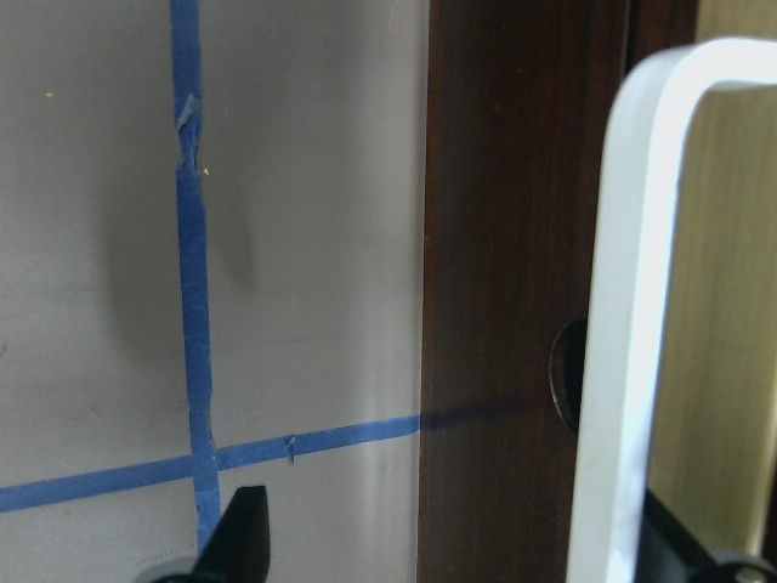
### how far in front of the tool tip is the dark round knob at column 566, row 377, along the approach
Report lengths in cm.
1.8 centimeters.

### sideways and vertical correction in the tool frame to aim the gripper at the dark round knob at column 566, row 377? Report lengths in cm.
Right 4.2 centimeters, up 3.0 centimeters.

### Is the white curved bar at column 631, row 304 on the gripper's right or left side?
Right.

